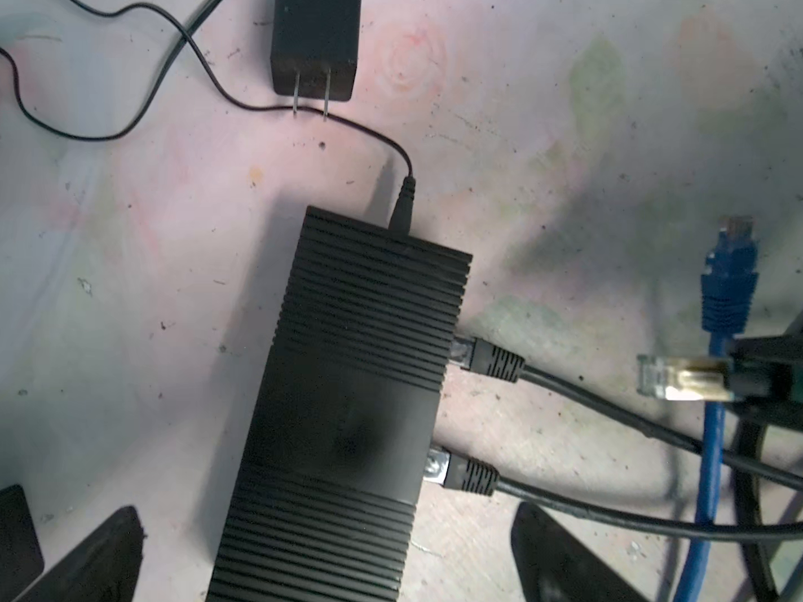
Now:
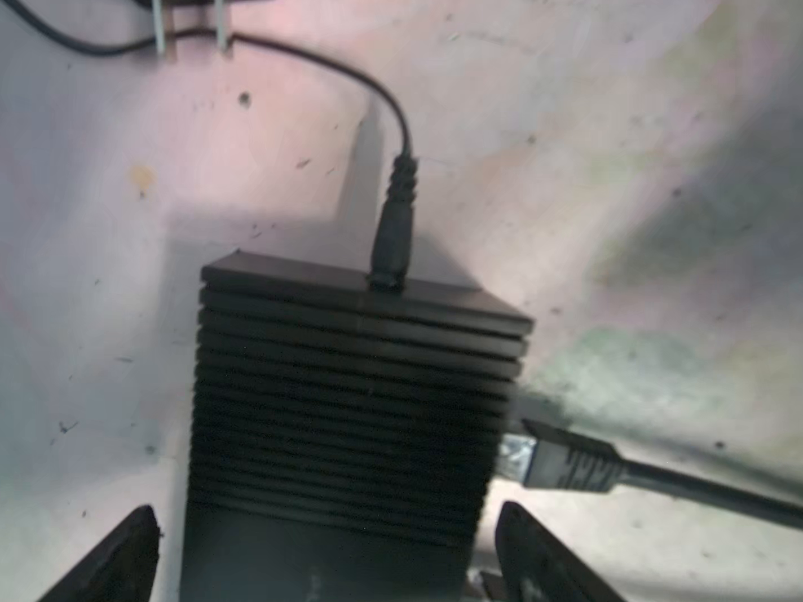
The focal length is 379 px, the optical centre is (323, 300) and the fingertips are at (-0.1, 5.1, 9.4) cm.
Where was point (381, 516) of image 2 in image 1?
[386, 363]
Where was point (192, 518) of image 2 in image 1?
[272, 359]
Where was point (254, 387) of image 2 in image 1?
[323, 275]
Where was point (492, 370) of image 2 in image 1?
[452, 279]
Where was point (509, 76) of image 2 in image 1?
[459, 158]
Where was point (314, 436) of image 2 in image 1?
[353, 307]
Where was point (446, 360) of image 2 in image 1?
[428, 270]
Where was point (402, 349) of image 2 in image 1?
[405, 261]
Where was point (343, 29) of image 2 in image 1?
[378, 122]
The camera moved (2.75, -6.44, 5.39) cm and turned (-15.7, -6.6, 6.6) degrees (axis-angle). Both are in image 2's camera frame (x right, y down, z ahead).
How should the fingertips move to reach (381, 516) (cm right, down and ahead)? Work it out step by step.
Same point in image 1: (386, 363)
Lens distortion: small
Without the rotation = (386, 363) rotated by (15.7, 6.6, -6.6) degrees = (433, 248)
Shift in y = 248 − 516 = -268 px
Pixels from centre = 248 − 300 = -52 px
Depth = (focal length × move down − pixels from centre × move ahead) / shift = (379 × (-6.44) − (-52) × 5.39) / (-268) = (-2440.76 − (-280.28)) / (-268) = -2160.48 / (-268) = 8.1 cm
Right of the camera ≈ 1.2 cm
Down from the camera ≈ 4.3 cm
Offset = (right, down, depth) − fingertips = (1.2, 4.3, 8.1) − (-0.1, 5.1, 9.4) = (1.3, -0.8, -1.3) cm
If I closed now, would that point be between the fingertips? maybe
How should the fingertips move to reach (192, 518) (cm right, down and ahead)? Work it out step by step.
Same point in image 1: (272, 359)
Lens distortion: small
Without the rotation = (272, 359) rotated by (15.7, 6.6, -6.6) degrees = (317, 257)
Shift in y = 257 − 518 = -261 px
Pixels from centre = 257 − 300 = -43 px
Depth = (focal length × move down − pixels from centre × move ahead) / shift = (379 × (-6.44) − (-43) × 5.39) / (-261) = (-2440.76 − (-231.77)) / (-261) = -2208.99 / (-261) = 8.5 cm
Right of the camera ≈ -2.9 cm
Down from the camera ≈ 4.5 cm
Offset = (right, down, depth) − fingertips = (-2.9, 4.5, 8.5) − (-0.1, 5.1, 9.4) = (-2.8, -0.6, -0.9) cm
If I closed now, would that point be between the fingertips? maybe
